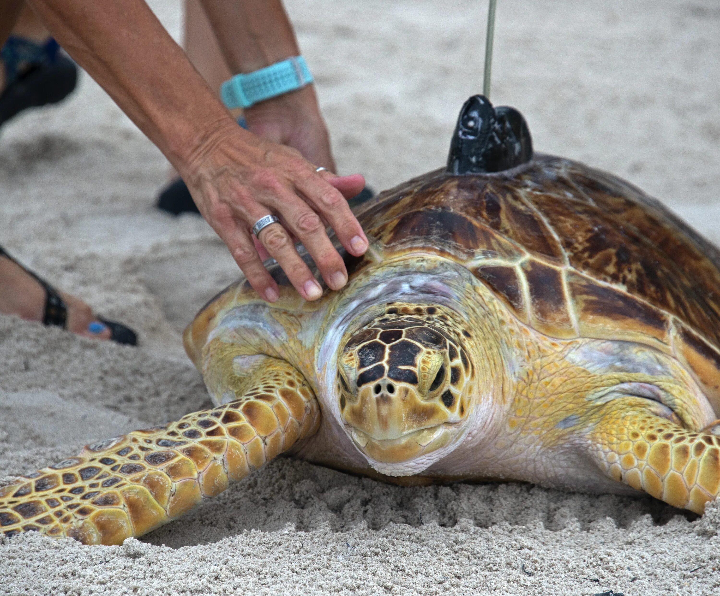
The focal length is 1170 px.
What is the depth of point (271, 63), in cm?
79.9
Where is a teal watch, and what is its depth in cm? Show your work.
Pixel: (266, 83)
Edge pixels: (220, 98), (308, 68)
Apparent size = sqrt((308 - 220)**2 + (98 - 68)**2) = 93 px
Real size ~ 6.3 cm
Depth = focal length * real size / apparent size = 1170 * 6.3 / 93 = 79.3 cm
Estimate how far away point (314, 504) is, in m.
0.58
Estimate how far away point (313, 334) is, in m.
0.61
